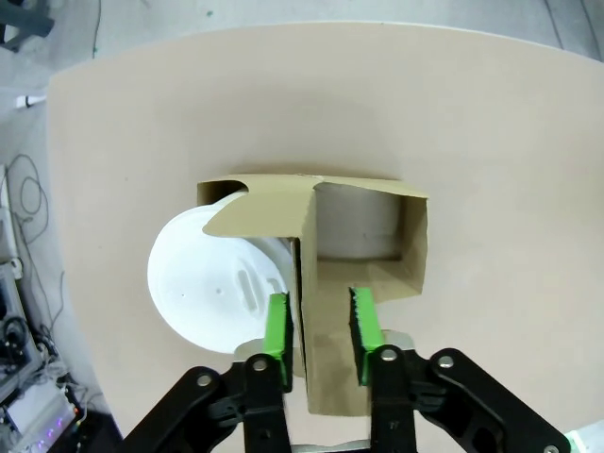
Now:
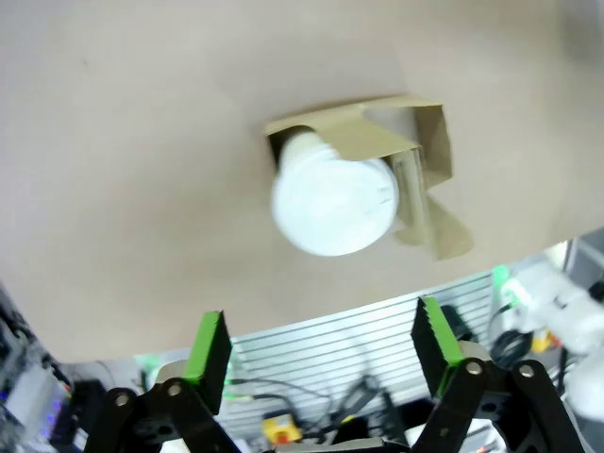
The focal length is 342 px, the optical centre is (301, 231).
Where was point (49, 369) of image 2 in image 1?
[63, 389]
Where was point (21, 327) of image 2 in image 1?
[45, 341]
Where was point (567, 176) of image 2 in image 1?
out of view
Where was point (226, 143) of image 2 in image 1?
[426, 324]
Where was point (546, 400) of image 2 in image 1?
on the gripper
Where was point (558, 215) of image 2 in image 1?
out of view
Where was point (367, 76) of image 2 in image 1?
[557, 282]
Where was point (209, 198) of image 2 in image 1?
hidden
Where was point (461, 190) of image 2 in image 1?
[580, 376]
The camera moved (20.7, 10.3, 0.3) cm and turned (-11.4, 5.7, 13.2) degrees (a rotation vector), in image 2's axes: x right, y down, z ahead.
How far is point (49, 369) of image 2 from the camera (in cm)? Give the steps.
In image 1: (63, 389)
Lens distortion: too large to triangulate
Depth ≈ 161.7 cm
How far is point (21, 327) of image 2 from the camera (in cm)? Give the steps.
In image 1: (45, 341)
Lens distortion: too large to triangulate
Depth ≈ 151.7 cm
